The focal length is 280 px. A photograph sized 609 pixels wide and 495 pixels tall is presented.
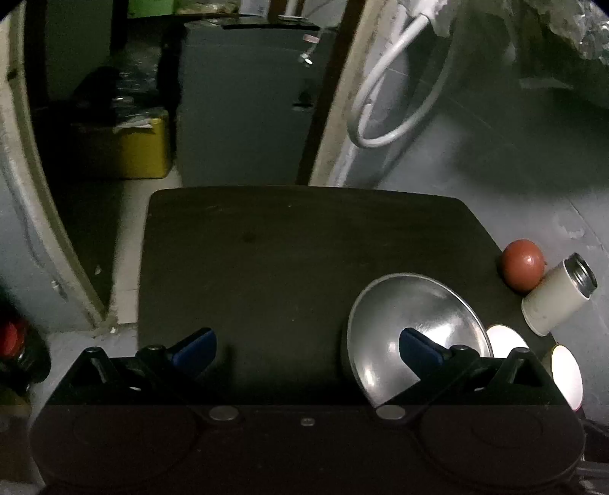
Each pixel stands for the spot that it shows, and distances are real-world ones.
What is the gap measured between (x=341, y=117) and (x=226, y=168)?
0.53 meters

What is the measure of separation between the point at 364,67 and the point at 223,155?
602 millimetres

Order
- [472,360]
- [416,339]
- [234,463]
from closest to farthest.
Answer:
[234,463] → [472,360] → [416,339]

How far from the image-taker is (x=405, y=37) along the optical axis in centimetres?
30.6

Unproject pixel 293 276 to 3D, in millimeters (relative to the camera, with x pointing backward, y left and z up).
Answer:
(-250, 13, -13)

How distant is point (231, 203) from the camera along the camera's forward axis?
0.952 ft

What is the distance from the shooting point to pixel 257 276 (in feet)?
0.79

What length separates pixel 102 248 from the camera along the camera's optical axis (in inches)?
40.06

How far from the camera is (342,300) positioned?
0.25 meters

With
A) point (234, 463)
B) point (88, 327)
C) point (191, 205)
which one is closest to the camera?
point (234, 463)

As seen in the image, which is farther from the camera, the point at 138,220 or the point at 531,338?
the point at 138,220

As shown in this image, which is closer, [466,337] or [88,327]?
[466,337]

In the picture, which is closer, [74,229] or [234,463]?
[234,463]

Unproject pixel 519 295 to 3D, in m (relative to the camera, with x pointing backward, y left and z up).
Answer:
(-0.321, -0.300, -0.049)

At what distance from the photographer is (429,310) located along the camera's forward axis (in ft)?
0.66

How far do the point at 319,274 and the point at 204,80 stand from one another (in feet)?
2.46

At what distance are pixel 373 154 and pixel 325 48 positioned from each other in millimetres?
353

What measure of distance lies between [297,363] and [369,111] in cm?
53.5

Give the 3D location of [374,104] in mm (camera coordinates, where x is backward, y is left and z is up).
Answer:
(-524, -138, 329)

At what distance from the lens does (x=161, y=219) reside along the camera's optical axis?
0.25m

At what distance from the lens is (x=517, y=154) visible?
32.8cm

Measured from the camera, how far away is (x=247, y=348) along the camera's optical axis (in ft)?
0.65

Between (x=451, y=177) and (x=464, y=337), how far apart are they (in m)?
0.38
